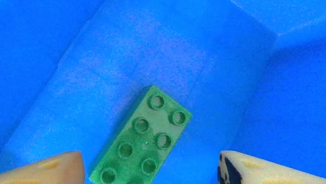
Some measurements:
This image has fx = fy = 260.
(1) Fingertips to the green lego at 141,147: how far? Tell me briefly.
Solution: 5.7 cm.
